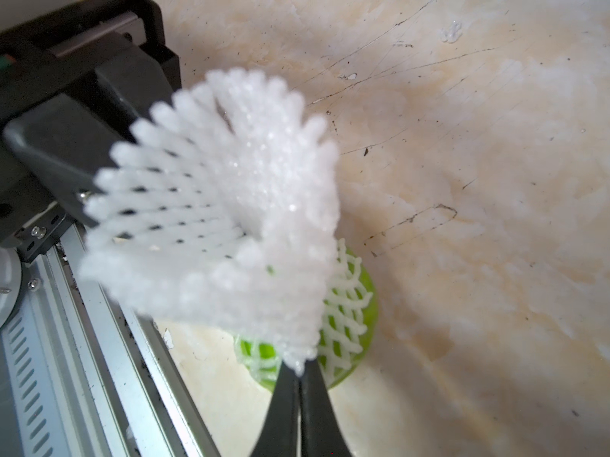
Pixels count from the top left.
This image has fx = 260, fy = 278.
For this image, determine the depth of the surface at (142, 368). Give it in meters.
0.194 m.
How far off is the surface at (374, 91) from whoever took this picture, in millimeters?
206 mm.
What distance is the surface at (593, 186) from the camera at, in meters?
0.151 m.
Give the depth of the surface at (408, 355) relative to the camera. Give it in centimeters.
15.0 cm.
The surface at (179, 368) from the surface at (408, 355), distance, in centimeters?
15.7 cm.
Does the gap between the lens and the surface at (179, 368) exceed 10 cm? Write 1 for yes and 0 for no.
1
